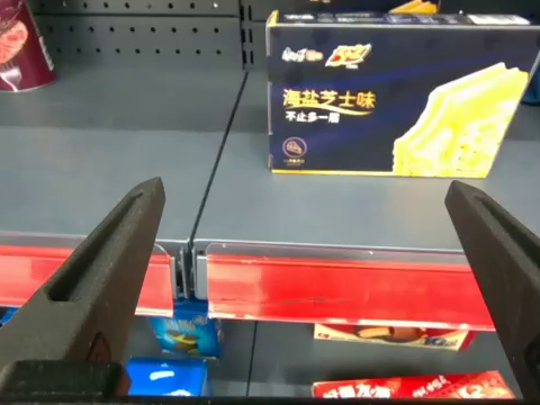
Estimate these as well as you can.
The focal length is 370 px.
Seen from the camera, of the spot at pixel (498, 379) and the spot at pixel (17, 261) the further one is the spot at pixel (498, 379).
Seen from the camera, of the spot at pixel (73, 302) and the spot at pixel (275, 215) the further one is the spot at pixel (275, 215).
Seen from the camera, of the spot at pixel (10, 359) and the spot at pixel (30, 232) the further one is the spot at pixel (30, 232).
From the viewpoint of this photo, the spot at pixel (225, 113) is thirty-seven centimetres away.
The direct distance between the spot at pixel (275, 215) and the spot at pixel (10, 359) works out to nineteen centimetres.
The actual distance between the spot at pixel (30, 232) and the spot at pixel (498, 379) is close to fifty-four centimetres.
